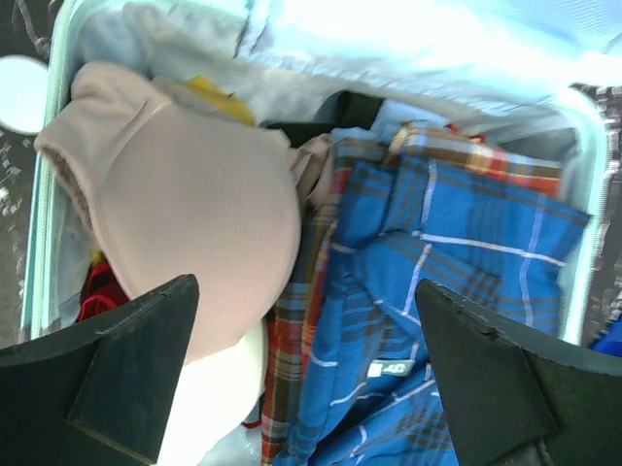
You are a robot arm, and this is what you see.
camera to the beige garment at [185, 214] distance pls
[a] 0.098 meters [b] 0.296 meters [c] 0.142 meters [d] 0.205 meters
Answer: [d]
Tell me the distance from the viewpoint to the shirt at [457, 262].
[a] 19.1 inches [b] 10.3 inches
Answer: [b]
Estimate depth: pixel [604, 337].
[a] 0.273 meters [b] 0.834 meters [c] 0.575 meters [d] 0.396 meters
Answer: [c]
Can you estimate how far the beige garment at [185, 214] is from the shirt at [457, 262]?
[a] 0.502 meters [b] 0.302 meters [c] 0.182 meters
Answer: [c]
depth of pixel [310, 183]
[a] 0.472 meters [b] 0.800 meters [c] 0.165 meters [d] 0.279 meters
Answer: [d]
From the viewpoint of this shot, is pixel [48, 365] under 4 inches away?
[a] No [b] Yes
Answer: [b]
